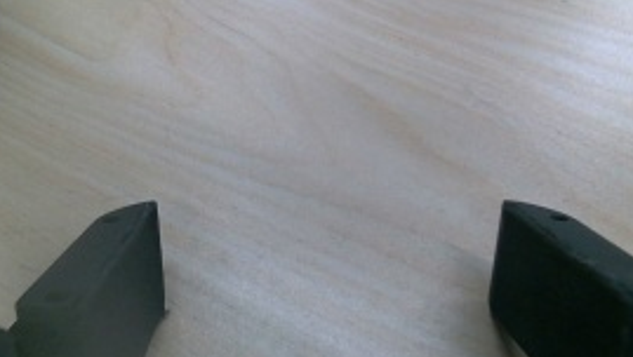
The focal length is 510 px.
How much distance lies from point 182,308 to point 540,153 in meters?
0.093

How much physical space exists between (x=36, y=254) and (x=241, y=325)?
0.049m

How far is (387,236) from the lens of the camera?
0.116 metres

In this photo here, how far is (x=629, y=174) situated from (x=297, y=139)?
0.081 m

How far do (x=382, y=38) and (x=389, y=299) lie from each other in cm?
7.7

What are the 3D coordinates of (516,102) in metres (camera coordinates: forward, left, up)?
(0.139, -0.052, 0.020)

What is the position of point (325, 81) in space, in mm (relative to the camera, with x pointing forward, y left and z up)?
(140, -2, 26)

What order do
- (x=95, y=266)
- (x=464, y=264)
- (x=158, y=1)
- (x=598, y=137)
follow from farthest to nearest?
(x=158, y=1), (x=598, y=137), (x=464, y=264), (x=95, y=266)

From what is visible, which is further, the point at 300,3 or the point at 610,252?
the point at 300,3

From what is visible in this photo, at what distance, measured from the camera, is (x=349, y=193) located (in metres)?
0.121

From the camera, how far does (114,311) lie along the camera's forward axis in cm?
7.0

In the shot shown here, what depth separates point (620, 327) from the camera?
0.065 m

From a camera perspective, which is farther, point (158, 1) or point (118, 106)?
point (158, 1)

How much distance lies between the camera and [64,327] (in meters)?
0.059

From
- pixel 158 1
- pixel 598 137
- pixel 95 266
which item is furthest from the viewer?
pixel 158 1

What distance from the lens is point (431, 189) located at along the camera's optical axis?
123 mm

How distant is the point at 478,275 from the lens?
11.2cm

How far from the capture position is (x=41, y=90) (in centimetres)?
13.4

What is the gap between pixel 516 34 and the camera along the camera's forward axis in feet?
0.500

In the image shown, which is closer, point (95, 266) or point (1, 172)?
point (95, 266)

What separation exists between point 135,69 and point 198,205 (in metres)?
0.048

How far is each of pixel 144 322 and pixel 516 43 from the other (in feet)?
0.411

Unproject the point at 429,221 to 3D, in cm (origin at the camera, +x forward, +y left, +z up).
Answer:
(11.8, -2.6, -1.0)
